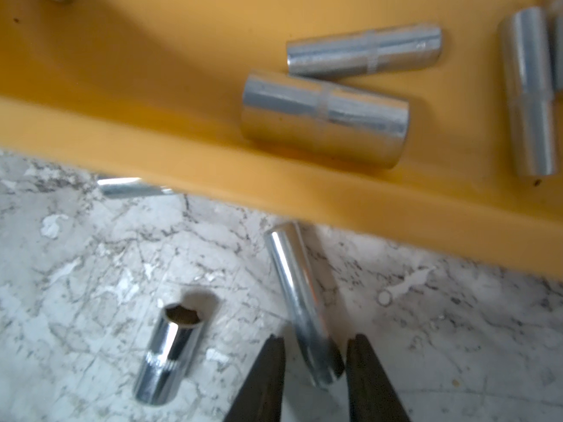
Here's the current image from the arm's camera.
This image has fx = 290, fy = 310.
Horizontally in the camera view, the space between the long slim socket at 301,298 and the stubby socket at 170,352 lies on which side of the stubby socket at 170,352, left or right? Right.
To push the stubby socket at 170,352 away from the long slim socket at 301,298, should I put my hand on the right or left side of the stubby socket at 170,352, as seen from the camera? Right.
